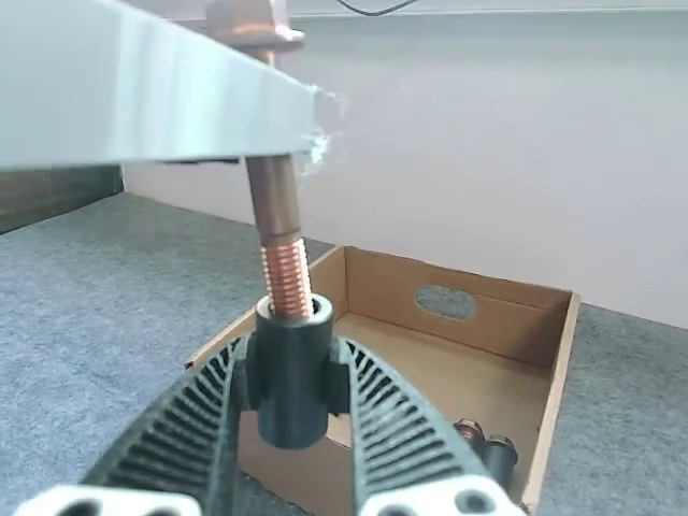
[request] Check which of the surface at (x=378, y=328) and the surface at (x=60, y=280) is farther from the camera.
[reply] I think the surface at (x=60, y=280).
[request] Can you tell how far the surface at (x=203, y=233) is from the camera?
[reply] 24.5 inches.
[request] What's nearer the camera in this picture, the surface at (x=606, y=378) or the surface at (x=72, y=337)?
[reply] Going with the surface at (x=606, y=378).
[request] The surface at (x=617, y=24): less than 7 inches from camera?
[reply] No.
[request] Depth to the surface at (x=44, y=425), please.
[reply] The depth is 12.6 inches.
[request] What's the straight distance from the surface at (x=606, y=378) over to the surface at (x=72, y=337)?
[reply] Looks like 16.7 inches.
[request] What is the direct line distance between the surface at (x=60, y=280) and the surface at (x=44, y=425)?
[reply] approx 9.2 inches
